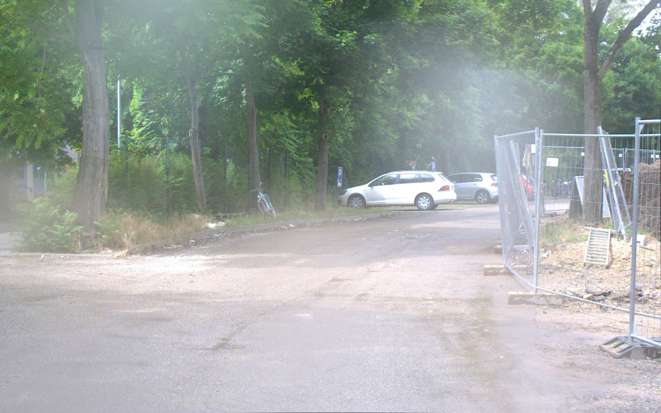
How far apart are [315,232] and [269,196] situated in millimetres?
4665

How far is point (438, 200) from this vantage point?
43.9 m

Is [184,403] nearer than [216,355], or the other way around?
[184,403]

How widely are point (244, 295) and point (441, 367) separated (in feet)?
18.4

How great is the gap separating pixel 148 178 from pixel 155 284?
8840mm

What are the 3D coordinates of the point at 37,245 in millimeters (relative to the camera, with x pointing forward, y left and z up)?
(20659, 5093, -759)

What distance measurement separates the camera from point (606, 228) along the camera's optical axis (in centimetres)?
2083

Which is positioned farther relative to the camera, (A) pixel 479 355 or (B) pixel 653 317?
(B) pixel 653 317

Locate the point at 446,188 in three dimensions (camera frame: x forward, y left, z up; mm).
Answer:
(43803, -4400, 505)

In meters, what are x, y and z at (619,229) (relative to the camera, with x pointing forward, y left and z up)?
(21.09, -5.20, -0.47)

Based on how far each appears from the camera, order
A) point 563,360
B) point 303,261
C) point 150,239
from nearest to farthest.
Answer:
point 563,360 → point 303,261 → point 150,239

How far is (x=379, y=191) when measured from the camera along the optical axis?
44.4 metres

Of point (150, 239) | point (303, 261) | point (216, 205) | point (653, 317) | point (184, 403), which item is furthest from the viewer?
point (216, 205)

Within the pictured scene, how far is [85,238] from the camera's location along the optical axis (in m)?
20.4

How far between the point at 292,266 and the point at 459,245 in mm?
4678

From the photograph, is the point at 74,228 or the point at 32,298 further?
the point at 74,228

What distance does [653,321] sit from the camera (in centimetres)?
1209

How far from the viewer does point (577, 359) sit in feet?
32.4

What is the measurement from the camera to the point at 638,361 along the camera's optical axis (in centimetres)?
978

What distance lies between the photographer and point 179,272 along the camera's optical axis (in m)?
17.5

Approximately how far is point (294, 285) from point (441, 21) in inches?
767

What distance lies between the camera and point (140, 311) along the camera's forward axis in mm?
12943

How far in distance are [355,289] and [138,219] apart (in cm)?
721
